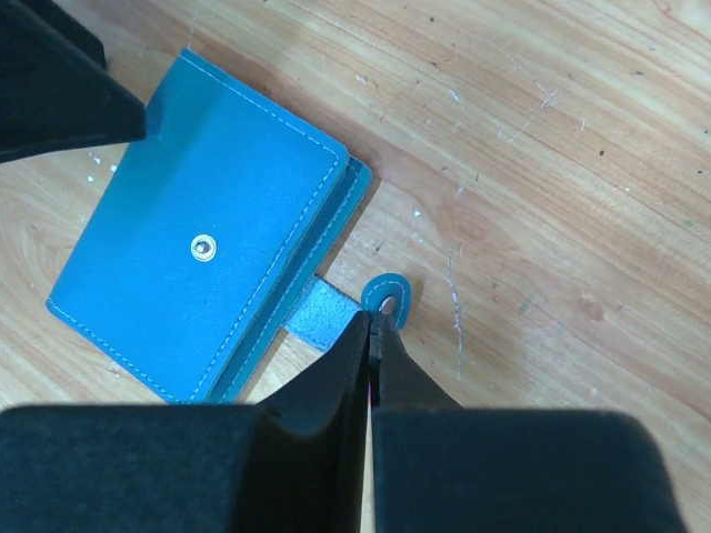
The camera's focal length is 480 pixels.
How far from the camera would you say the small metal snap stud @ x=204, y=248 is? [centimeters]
16.1
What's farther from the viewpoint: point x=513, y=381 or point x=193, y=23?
point x=193, y=23
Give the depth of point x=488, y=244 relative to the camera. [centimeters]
15.5
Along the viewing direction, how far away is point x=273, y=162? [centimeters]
15.4
